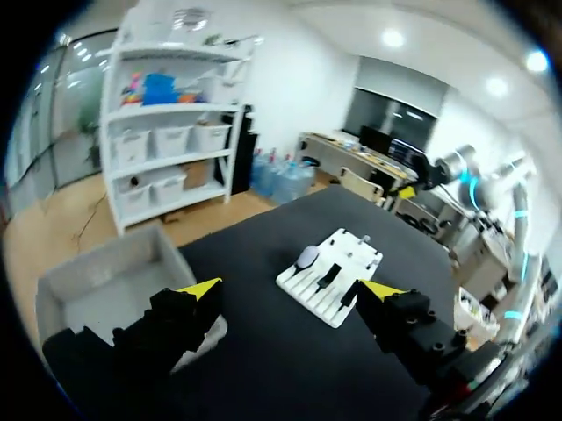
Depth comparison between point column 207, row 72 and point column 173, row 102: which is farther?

point column 207, row 72

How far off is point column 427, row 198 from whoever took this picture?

2.22 m

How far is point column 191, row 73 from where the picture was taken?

1.14 m

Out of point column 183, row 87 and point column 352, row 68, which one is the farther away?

point column 352, row 68

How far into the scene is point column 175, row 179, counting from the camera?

1.30 m

